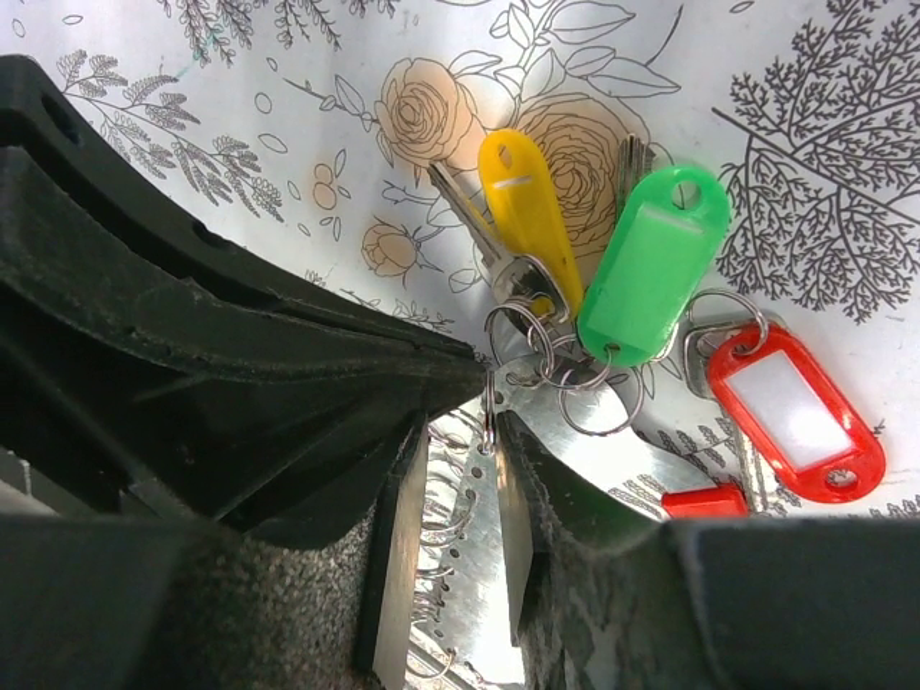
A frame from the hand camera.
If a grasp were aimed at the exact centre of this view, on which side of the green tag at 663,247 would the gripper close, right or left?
Left
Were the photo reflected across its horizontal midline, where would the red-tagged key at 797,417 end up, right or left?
Right
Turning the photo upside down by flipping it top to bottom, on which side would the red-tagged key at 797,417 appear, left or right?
Right
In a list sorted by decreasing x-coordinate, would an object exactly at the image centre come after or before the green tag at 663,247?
After
